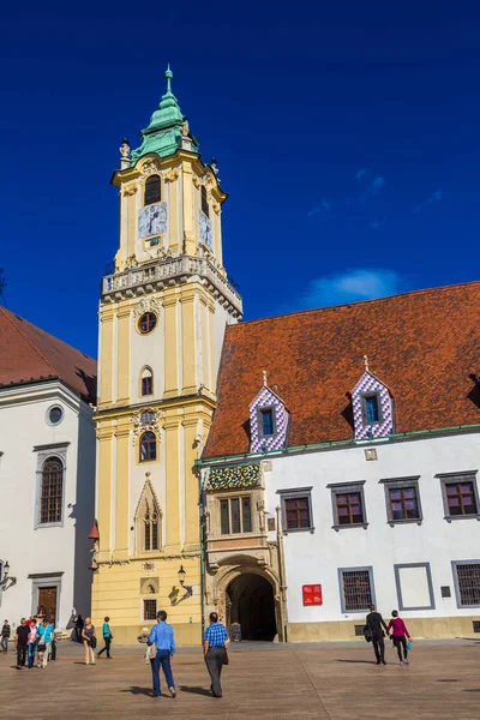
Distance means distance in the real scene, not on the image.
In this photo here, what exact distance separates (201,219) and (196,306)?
6894 mm

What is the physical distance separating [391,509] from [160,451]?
11233 millimetres

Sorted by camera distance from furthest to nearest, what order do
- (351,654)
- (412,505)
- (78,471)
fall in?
(78,471) → (412,505) → (351,654)

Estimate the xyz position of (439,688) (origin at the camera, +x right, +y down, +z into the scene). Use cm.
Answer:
(378, 621, 1335)

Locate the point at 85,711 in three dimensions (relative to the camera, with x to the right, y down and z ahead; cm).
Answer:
(-268, 610, 1226)

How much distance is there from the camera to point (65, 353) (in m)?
45.5

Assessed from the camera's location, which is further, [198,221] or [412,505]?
[198,221]

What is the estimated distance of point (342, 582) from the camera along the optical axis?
28344 millimetres

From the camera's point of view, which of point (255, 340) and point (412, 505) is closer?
point (412, 505)

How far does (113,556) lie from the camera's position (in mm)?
32625

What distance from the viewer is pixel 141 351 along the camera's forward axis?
36.1 meters

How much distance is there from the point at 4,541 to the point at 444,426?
2323 cm

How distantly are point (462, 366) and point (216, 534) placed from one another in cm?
1301

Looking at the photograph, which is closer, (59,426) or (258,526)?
(258,526)

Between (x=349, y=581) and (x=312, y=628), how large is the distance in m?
2.38

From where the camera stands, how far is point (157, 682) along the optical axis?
13805 mm

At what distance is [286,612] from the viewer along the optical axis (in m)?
28.7

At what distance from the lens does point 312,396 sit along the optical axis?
1289 inches

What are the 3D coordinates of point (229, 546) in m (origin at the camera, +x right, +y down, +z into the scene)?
(-0.43, 7.95, 30.05)

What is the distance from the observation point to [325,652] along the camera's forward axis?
76.5ft

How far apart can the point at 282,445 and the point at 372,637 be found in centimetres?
1296

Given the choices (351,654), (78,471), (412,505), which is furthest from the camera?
(78,471)

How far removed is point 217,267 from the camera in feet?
131
